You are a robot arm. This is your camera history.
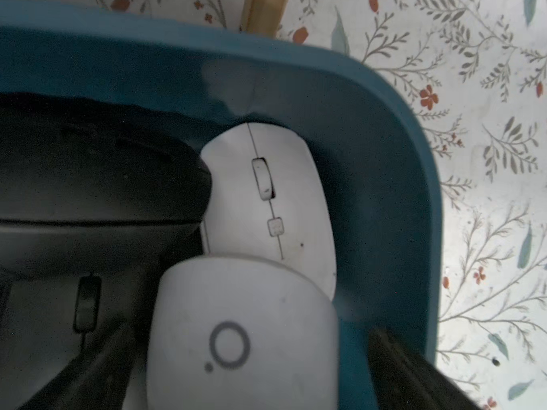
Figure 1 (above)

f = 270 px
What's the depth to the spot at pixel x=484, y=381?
approximately 9.0 inches
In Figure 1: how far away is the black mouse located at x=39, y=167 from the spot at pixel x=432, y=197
approximately 4.5 inches
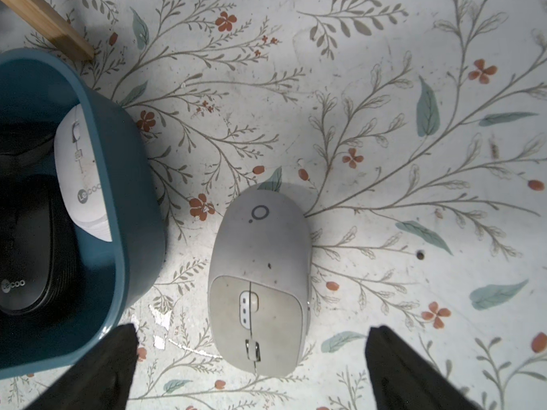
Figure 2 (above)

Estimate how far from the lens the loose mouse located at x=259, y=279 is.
approximately 6.0 inches
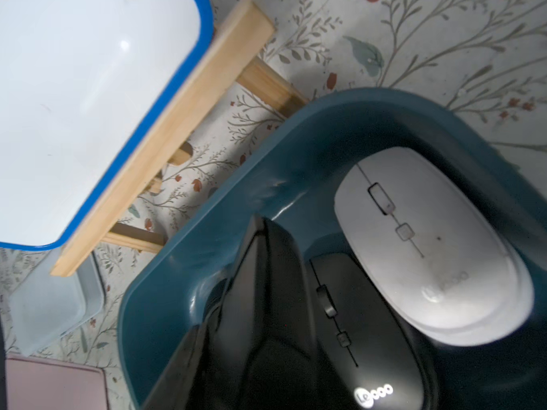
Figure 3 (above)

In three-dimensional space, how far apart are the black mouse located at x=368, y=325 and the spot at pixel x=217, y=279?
approximately 5.0 inches
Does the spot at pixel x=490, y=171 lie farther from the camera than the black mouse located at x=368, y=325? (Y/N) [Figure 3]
N
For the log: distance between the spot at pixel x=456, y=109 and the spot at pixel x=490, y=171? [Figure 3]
approximately 2.9 inches
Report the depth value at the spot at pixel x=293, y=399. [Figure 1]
approximately 2.9 inches
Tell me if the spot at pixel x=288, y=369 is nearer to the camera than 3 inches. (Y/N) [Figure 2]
N
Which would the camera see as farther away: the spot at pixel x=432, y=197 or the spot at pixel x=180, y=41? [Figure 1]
the spot at pixel x=432, y=197
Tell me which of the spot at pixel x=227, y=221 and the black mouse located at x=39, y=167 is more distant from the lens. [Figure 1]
the spot at pixel x=227, y=221
